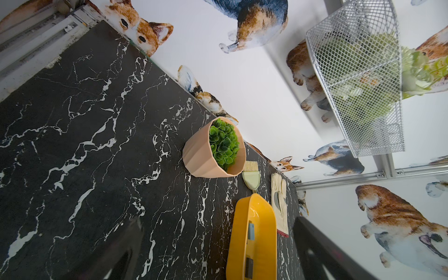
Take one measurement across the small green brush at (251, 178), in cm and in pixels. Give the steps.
Real size ≈ 10.4 cm
Edge pixels: (251, 161), (251, 189)
Size in pixels = 189 - 161 = 28 px
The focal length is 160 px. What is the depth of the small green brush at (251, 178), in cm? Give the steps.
Distance = focal length × real size / size in pixels = 160 × 10.4 / 28 = 59.4 cm
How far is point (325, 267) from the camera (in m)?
0.07
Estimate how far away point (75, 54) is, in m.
0.30
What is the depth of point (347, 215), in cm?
78.2
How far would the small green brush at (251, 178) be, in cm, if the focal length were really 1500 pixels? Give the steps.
Distance = focal length × real size / size in pixels = 1500 × 10.4 / 28 = 557.1 cm
